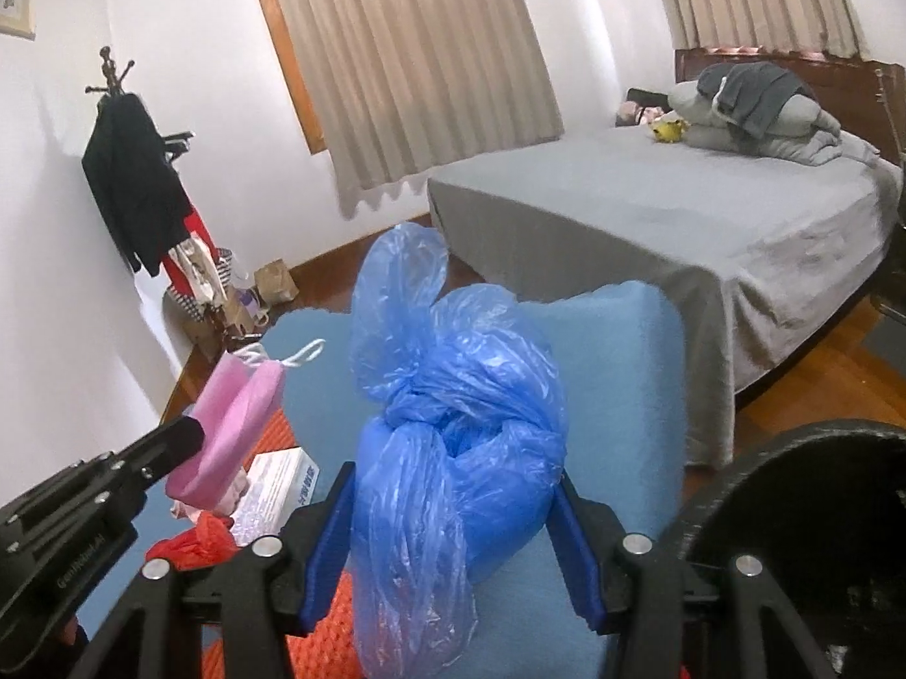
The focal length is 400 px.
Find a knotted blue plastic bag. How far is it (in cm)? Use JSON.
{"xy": [459, 463], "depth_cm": 9.6}
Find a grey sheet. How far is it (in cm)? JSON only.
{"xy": [755, 246], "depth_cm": 55.7}
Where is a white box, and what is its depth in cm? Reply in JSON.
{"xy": [282, 478], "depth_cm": 29.1}
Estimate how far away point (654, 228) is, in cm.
69.7
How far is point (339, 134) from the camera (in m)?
2.023
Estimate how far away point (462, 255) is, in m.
1.936
